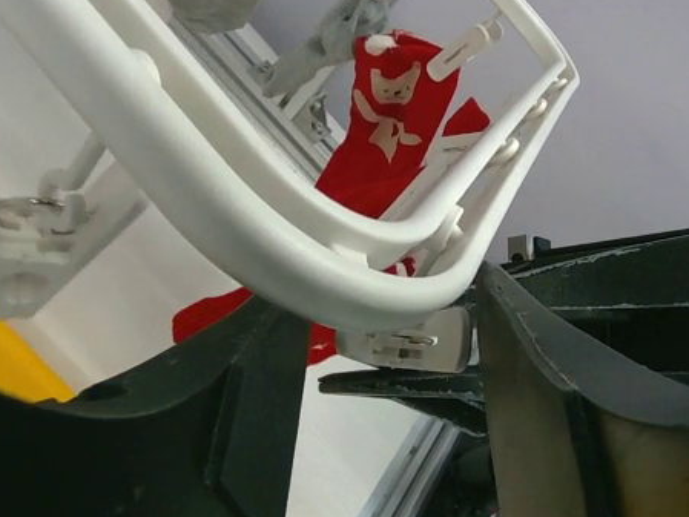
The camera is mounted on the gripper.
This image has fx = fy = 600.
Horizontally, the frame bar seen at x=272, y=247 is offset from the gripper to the left.
